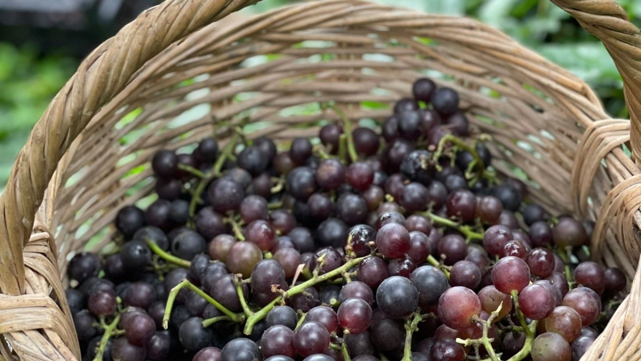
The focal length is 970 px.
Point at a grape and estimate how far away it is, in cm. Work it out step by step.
Pixel: (396, 297)
Endpoints: (381, 283), (412, 311)
Apparent size = sqrt((412 - 381)**2 + (311 - 283)**2) = 42 px
Physical size ~ 1.7 cm
Distance from the camera = focal length * physical size / apparent size = 970 * 1.7 / 42 = 39.3 cm
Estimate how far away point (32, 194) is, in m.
0.356
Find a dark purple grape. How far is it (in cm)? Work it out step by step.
Pixel: (459, 308)
Endpoints: (446, 324), (471, 290)
Apparent size = sqrt((471 - 446)**2 + (324 - 290)**2) = 42 px
Physical size ~ 1.7 cm
Distance from the camera = focal length * physical size / apparent size = 970 * 1.7 / 42 = 39.3 cm
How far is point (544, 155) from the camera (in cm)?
52.7
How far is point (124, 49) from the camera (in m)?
0.373
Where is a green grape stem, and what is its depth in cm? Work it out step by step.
Pixel: (295, 292)
Endpoints: (243, 330), (367, 255)
Apparent size = sqrt((367 - 243)**2 + (330 - 255)**2) = 145 px
Physical size ~ 6.0 cm
Distance from the camera = focal length * physical size / apparent size = 970 * 6.0 / 145 = 40.1 cm
